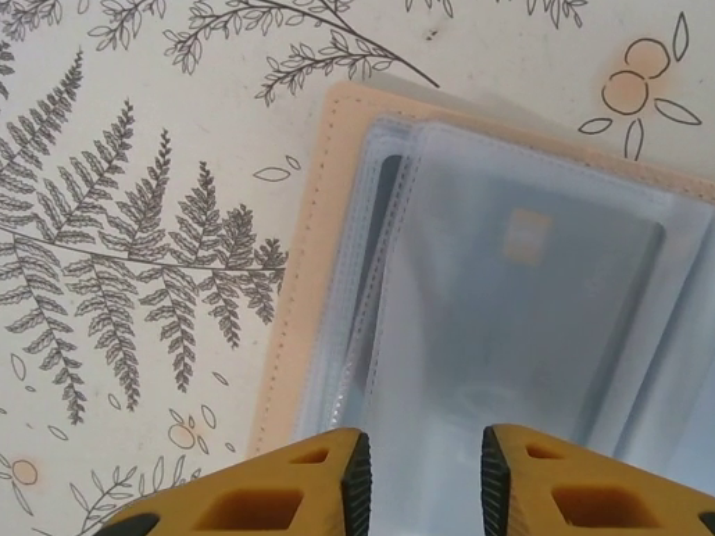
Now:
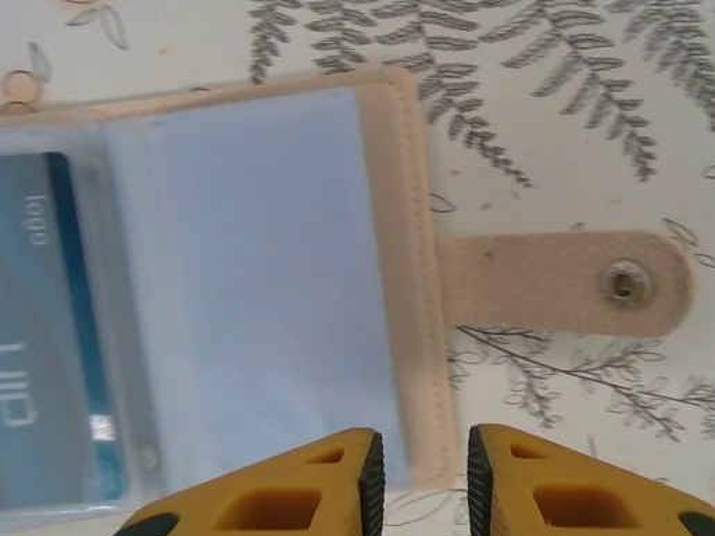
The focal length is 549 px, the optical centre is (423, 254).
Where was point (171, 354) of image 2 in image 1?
[690, 399]
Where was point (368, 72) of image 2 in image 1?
out of view
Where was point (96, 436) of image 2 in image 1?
hidden
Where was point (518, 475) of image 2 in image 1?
on the gripper
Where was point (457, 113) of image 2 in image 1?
out of view
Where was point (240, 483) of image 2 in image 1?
on the gripper
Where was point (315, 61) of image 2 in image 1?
out of view
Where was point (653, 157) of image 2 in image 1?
out of view
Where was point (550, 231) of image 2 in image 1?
out of view
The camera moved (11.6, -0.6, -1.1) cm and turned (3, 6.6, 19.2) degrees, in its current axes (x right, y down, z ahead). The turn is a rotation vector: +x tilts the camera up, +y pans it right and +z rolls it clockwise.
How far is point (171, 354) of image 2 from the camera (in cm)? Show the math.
In image 1: (690, 399)
Lens distortion: small
Without the rotation = (690, 399) rotated by (-3, -6.6, -19.2) degrees = (654, 339)
Disparity in x = 654 - 171 = 483 px
Pixels from centre = 654 - 423 = 231 px
Depth = (focal length * move right - pixels from centre * move ahead) / disparity = (549 * 11.6 - 231 * (-1.1)) / 483 = (6368.4 - (-254.1)) / 483 = 6622.5 / 483 = 13.7 cm
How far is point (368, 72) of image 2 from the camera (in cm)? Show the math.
In image 1: out of view, so can't triangulate
Depth ≈ 13.0 cm
